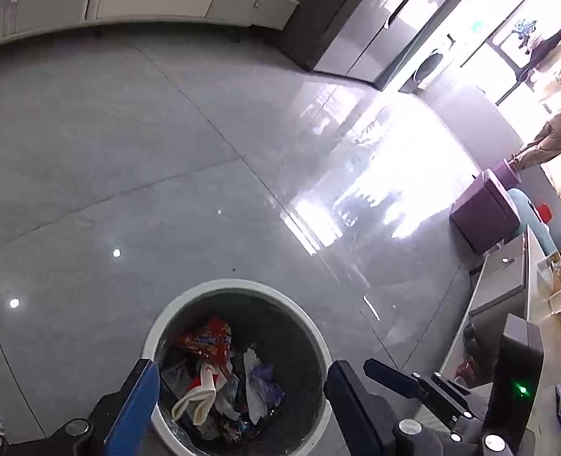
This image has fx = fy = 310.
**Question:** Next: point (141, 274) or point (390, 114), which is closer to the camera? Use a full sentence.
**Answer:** Looking at point (141, 274) and point (390, 114), what sits nearer the lens is point (141, 274).

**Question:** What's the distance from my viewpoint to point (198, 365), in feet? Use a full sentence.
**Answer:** Relative to the camera, point (198, 365) sits at a depth of 1.3 feet.

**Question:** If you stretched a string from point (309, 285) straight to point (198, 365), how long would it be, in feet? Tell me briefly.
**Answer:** From point (309, 285) to point (198, 365) it is 1.4 feet.

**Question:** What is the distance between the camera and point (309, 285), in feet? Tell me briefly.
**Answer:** Along the camera's viewing axis, point (309, 285) is 2.6 feet out.

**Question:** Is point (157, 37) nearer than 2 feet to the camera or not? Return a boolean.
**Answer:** False

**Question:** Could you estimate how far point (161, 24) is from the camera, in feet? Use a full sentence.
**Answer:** From where the picture was taken, point (161, 24) is about 4.3 feet away.

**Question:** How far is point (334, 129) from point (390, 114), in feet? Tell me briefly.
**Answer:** Going straight from point (334, 129) to point (390, 114) covers 3.1 feet.

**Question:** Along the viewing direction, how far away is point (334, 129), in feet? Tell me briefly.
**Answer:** Along the camera's viewing axis, point (334, 129) is 4.5 feet out.

